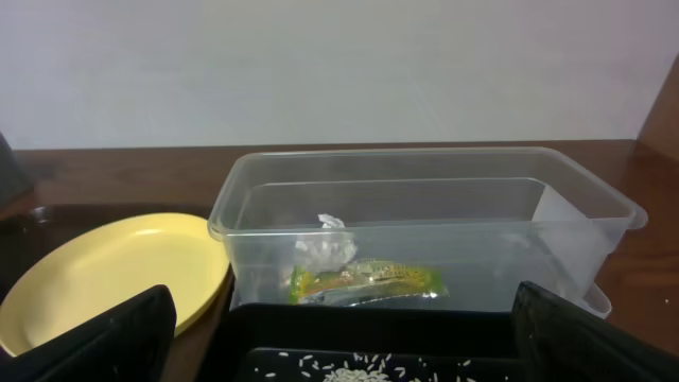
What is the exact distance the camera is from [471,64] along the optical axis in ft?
1.83

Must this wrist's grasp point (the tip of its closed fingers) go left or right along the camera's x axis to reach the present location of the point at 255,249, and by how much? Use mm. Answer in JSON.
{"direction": "left", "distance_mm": 60}

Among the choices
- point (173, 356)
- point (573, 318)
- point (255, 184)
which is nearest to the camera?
point (573, 318)

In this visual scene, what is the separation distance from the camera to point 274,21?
522 mm

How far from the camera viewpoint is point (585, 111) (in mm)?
602

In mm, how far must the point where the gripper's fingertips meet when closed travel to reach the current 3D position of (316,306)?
168

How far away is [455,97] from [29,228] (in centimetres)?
63.2

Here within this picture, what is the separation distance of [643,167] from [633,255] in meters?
0.26

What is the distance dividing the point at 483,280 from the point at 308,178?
185 millimetres

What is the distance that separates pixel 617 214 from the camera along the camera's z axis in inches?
10.13

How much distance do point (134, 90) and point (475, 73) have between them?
570mm

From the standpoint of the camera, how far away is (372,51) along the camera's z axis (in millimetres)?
546

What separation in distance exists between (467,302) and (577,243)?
0.317 ft

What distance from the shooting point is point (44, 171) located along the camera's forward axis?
0.55m

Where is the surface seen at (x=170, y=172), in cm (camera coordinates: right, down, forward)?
(-26.0, -2.7, 53.8)

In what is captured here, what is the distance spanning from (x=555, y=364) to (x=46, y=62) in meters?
0.74

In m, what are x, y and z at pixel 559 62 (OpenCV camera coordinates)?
(0.365, -0.208, 0.557)

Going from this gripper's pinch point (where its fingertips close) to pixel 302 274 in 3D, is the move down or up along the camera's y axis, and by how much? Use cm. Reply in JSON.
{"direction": "down", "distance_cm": 3.4}

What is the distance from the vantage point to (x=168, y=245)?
37.5cm

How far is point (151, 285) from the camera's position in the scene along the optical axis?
326mm

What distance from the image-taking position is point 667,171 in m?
0.52

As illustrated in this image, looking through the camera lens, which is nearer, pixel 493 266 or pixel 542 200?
pixel 493 266

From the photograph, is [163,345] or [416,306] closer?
[163,345]

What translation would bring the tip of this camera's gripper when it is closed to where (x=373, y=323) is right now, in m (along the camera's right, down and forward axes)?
(0.028, 0.064, 0.159)

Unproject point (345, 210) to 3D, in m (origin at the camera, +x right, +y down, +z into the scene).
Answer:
(0.010, 0.023, 0.370)

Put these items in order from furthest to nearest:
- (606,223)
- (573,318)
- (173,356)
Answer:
(173,356)
(606,223)
(573,318)

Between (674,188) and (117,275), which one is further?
(674,188)
